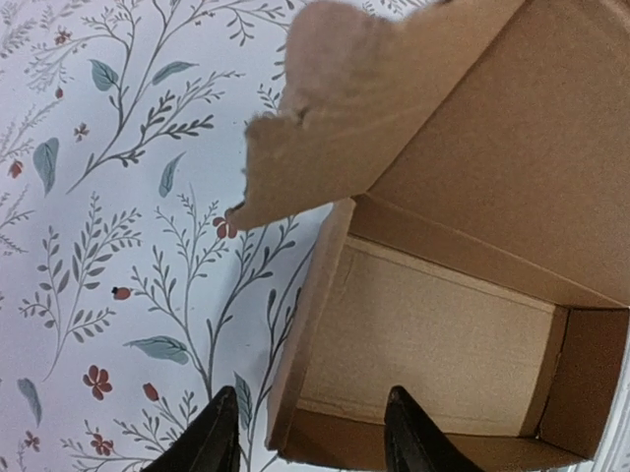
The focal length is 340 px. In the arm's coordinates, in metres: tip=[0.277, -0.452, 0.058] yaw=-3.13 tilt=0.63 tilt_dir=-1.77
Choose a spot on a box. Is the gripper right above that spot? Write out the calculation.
Box: at (467, 284)
Where the gripper would land: (304, 387)
Offset right in the picture ~ 0.092 m
Offset up in the picture ~ 0.038 m
Picture right, in the arm's axes = (cos(yaw), sin(yaw)) = (cos(-3.13), sin(-3.13)) = (-1.000, -0.012)
Picture up, in the arm's axes = (-sin(yaw), cos(yaw)) = (0.012, -1.000)
Move = offset right * picture right + offset up * picture up = 0.092 * (-1.000, -0.012) + 0.038 * (0.012, -1.000) = (-0.092, -0.039) m
Goal = tip + move = (0.277, -0.452) + (-0.092, -0.039) = (0.185, -0.491) m
Length of the move = sqrt((-0.092)**2 + (-0.039)**2) = 0.100 m
Lined up (within 0.02 m)? 0.100 >= 0.02, so no
